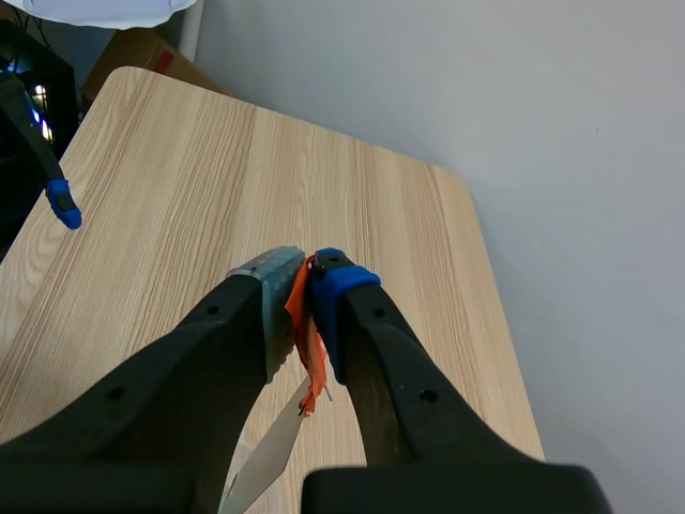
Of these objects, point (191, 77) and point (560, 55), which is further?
point (191, 77)

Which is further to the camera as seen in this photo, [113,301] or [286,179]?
[286,179]

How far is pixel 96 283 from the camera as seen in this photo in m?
0.405

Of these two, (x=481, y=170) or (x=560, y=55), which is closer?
(x=560, y=55)

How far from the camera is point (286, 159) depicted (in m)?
0.614

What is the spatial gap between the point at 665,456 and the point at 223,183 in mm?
1022

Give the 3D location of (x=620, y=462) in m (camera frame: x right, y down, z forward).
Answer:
(0.613, 0.469, 0.934)

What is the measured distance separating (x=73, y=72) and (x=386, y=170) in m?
0.726

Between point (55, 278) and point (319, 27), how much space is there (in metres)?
0.618

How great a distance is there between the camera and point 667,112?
0.570 m

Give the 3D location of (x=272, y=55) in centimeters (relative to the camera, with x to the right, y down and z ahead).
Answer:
(-15.7, -40.7, 85.0)

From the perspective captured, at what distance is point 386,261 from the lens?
57.8cm

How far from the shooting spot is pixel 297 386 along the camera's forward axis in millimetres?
427

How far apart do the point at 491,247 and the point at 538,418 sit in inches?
18.61

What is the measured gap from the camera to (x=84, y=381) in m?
0.353

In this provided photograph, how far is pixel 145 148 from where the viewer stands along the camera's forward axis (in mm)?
521

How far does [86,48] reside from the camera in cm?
93.6

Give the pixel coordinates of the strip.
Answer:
(263,467)
